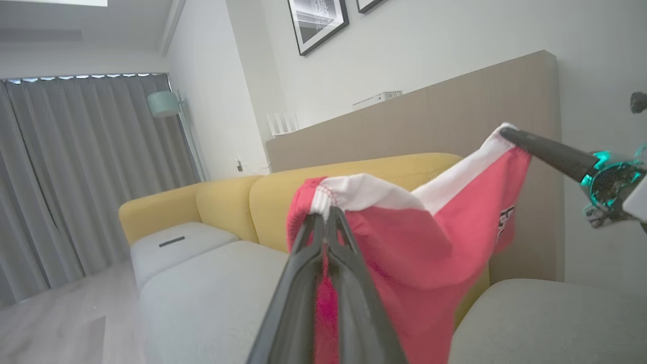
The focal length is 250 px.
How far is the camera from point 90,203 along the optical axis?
2.649 m

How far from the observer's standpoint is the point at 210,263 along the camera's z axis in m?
1.112

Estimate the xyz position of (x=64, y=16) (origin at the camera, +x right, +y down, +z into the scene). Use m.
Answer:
(-2.400, -1.635, 2.100)

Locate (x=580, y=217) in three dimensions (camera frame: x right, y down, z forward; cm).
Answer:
(91.5, 8.9, 83.7)

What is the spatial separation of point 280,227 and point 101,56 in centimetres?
327.9

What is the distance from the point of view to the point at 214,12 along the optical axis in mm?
1789

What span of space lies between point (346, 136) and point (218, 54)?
1.471 meters

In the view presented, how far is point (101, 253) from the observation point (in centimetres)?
271.0

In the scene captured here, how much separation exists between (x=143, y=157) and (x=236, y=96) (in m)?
1.918

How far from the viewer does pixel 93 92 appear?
268.5 cm

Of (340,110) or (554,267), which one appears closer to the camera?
(554,267)

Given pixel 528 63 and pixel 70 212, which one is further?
pixel 70 212

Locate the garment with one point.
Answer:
(429, 237)

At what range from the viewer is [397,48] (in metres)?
1.156

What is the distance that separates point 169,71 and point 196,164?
4.026 feet

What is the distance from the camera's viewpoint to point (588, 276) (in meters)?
0.858

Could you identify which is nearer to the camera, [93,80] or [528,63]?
[528,63]

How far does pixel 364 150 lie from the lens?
1.111 m
